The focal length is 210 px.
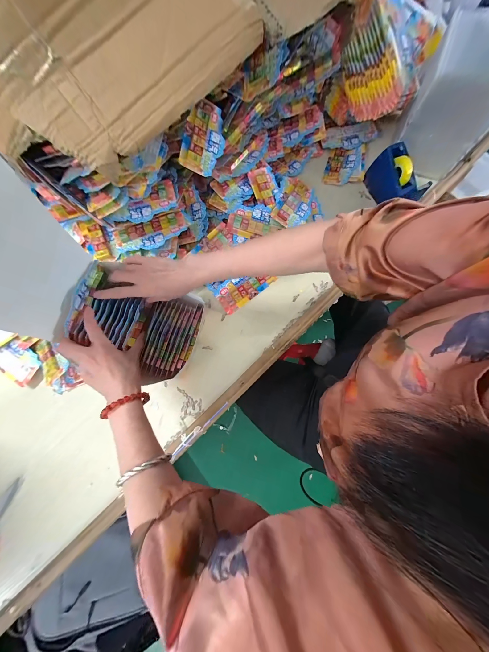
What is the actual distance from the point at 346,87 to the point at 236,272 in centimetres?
54.1

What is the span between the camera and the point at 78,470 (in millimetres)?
404

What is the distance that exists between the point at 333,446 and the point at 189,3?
545 millimetres

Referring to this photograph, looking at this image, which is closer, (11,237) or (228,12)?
(228,12)

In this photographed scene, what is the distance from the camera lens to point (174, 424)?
1.401 ft

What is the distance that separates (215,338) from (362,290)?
29.8 cm

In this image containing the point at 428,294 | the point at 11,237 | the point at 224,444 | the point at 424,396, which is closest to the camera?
the point at 424,396

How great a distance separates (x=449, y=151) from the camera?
48.0 centimetres

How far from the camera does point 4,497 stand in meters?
0.388

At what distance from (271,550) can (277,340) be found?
1.077ft

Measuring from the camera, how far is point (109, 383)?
0.305 metres

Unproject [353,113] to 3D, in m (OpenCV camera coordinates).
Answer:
(0.249, -0.488, 0.485)

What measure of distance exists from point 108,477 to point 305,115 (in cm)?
87.8

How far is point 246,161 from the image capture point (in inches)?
19.07

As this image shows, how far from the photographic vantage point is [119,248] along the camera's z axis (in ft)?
1.405

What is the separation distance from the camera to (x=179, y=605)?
161 millimetres

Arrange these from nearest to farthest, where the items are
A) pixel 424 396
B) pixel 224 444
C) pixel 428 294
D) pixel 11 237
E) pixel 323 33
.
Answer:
pixel 424 396 → pixel 428 294 → pixel 11 237 → pixel 323 33 → pixel 224 444

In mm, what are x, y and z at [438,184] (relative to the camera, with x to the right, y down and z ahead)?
(498, -363, 543)

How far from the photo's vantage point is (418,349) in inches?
8.15

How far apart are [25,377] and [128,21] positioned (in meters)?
0.593

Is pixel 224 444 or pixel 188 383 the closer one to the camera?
pixel 188 383

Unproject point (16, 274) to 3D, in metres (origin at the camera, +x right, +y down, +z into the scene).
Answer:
(-0.353, -0.079, 0.327)

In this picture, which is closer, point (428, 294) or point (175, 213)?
point (428, 294)
